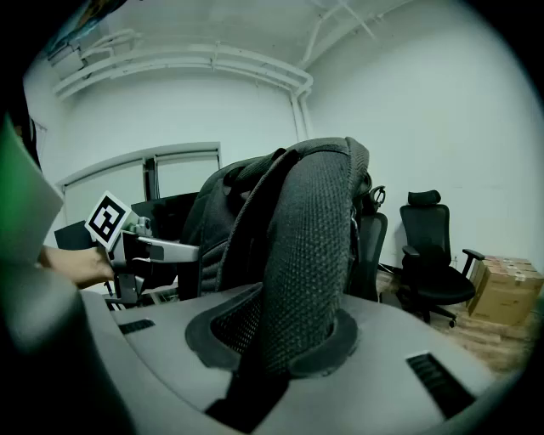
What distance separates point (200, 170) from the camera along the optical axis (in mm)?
1389

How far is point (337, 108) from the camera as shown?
1.494m

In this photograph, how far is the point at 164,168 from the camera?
118.8cm

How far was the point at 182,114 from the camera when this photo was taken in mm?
1092

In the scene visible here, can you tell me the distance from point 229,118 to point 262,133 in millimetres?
487

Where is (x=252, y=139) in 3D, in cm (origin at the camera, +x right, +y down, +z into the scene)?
(-27.3, -103.5, 152.9)

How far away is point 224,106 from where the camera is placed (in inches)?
51.90

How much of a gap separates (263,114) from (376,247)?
6.880 feet

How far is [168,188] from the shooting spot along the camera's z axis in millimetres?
1241

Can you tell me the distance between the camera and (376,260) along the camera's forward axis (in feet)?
2.218

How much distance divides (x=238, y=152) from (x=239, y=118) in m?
0.515

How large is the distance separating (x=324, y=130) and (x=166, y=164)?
229.6cm

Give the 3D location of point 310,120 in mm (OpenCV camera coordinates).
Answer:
(657, -1742, 1911)

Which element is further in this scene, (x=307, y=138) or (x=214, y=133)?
(x=307, y=138)

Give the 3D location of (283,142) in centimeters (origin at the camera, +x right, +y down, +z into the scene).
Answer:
(14.7, -113.4, 175.3)

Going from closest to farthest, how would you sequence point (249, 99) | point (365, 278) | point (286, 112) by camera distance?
point (365, 278) < point (249, 99) < point (286, 112)

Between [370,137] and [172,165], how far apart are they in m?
2.489

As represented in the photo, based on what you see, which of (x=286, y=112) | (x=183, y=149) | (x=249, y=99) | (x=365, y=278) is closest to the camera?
(x=365, y=278)

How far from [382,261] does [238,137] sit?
255.4 cm

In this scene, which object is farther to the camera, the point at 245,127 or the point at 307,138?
the point at 307,138

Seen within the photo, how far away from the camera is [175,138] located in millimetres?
1109

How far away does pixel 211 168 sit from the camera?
145.4cm
